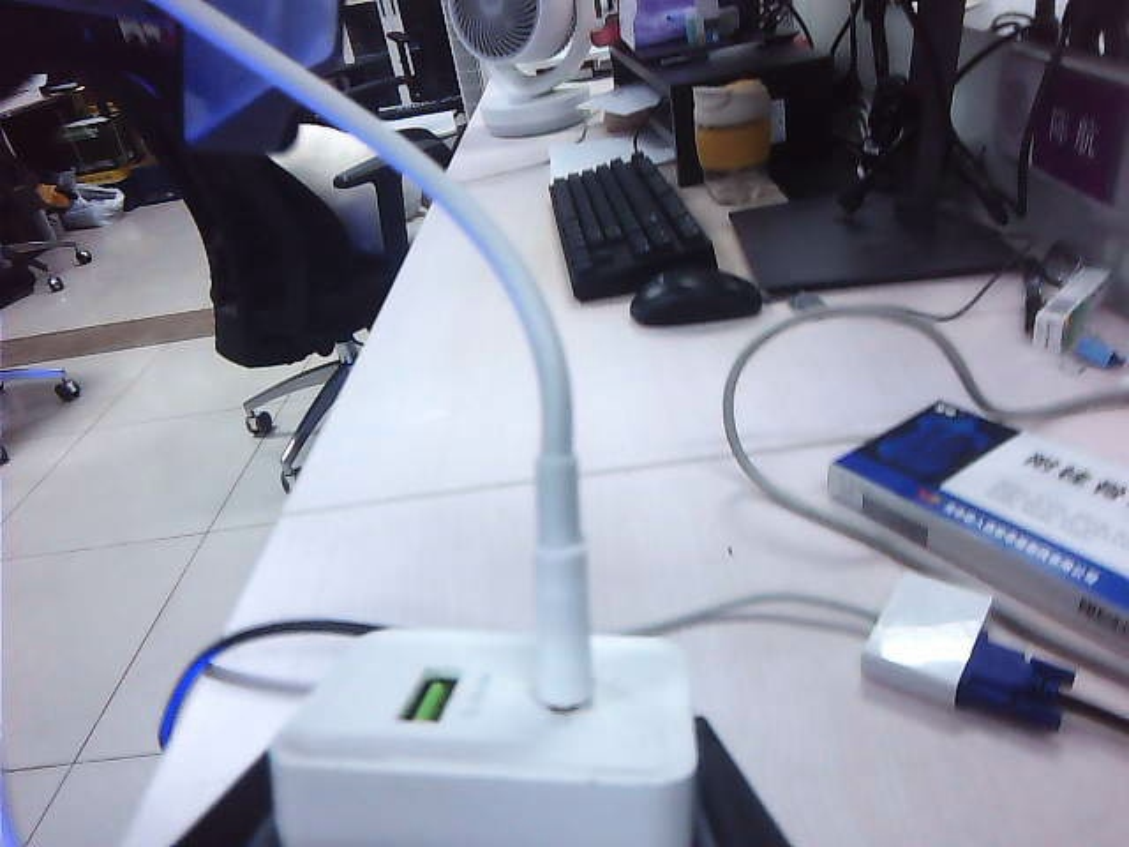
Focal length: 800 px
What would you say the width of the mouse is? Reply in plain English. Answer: I'd estimate 46 millimeters.
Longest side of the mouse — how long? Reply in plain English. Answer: Roughly 104 millimeters.
